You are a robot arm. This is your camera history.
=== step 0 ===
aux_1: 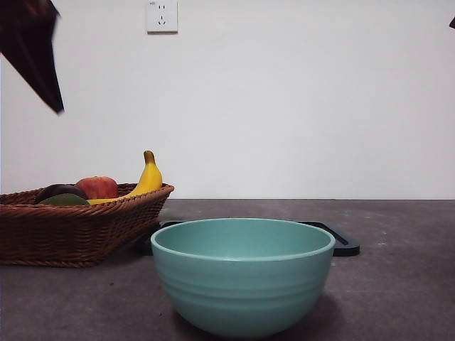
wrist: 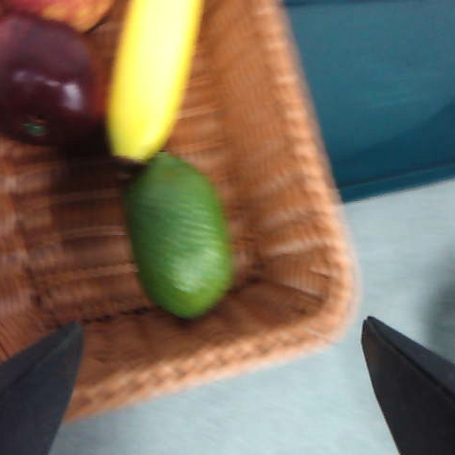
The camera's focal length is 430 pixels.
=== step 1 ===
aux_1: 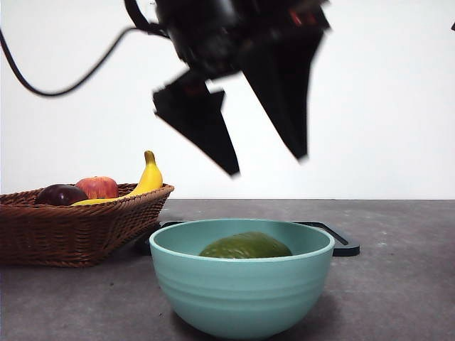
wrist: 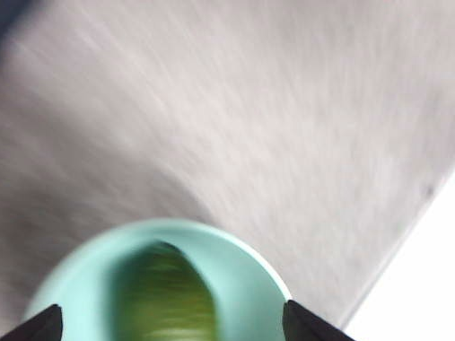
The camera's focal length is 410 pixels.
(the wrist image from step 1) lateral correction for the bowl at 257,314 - Right
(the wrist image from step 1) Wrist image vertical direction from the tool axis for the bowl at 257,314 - Down
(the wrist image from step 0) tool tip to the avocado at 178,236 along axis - 0.090 m
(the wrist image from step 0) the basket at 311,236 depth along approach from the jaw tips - 0.113 m
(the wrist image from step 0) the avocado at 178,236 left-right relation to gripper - Left
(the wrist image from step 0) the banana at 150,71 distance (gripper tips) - 0.166 m
